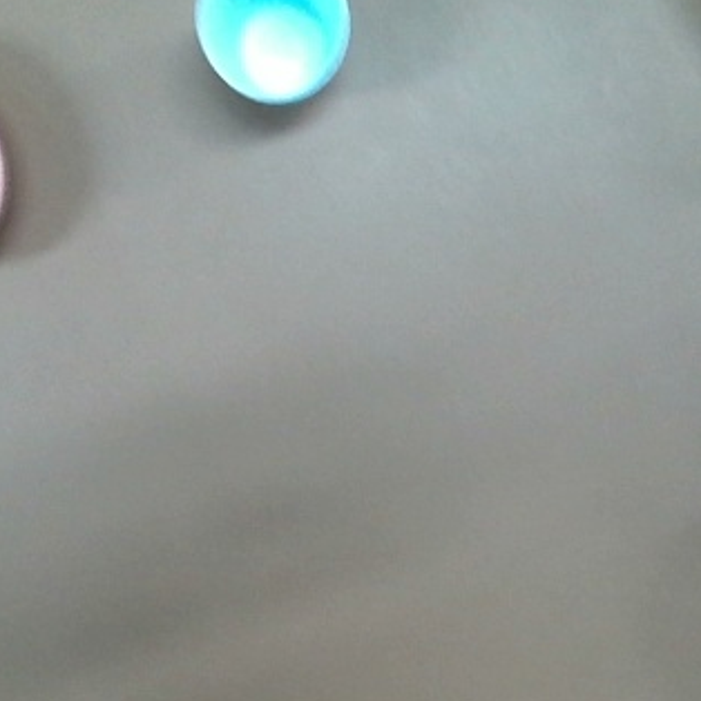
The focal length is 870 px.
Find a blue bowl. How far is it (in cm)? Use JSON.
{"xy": [273, 7], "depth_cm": 50.9}
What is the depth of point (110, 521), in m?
0.601
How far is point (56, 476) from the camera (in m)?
0.594
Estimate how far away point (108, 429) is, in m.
0.584
